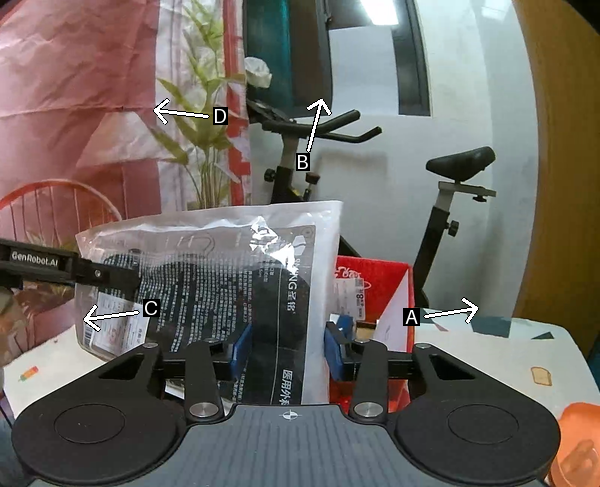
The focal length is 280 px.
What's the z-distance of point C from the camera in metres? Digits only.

0.218

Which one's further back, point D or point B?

point B

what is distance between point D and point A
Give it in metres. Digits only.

1.383

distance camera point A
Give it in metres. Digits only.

1.022

